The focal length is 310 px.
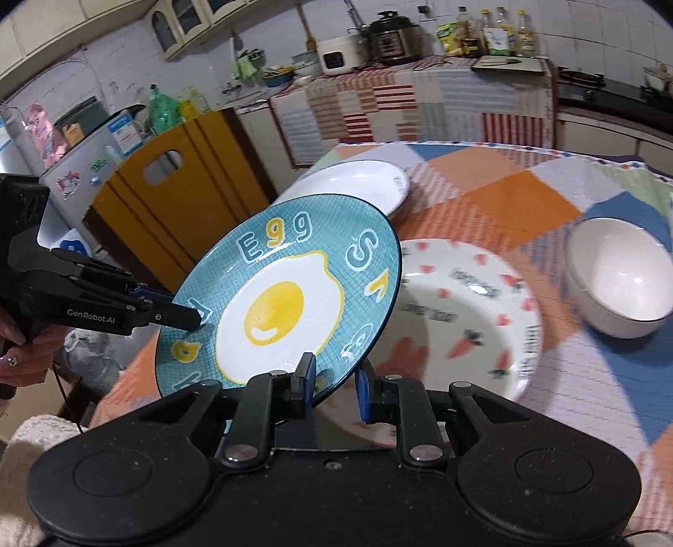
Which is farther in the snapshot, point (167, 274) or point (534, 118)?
point (534, 118)

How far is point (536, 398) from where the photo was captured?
0.639ft

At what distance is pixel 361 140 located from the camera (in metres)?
1.38

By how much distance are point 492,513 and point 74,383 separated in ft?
4.62

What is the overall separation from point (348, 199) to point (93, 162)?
125.8cm

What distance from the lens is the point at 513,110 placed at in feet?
2.91

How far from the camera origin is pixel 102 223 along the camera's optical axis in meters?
0.47

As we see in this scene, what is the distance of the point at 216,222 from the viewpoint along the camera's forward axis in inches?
26.05

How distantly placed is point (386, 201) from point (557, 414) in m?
0.33

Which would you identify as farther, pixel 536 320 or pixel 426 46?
pixel 426 46

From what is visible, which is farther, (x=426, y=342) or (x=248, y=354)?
(x=426, y=342)

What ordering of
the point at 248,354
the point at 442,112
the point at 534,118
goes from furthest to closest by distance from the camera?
the point at 442,112 > the point at 534,118 > the point at 248,354

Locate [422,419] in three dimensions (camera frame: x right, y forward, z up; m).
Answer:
(0.022, 0.070, -0.031)

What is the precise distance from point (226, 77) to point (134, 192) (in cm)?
204.0

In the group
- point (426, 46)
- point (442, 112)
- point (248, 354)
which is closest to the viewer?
point (248, 354)

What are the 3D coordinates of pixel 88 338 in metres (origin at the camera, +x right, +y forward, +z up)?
(-1.226, 1.220, -0.233)

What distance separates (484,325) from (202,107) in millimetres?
2593

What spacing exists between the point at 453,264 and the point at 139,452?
0.29 metres

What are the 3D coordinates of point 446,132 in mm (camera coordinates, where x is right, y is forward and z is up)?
(478, 1127, 667)

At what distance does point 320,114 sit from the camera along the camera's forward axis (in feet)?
4.49

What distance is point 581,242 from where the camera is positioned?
21.2 cm

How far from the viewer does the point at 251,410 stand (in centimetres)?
7.3

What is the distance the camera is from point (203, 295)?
9.29 inches
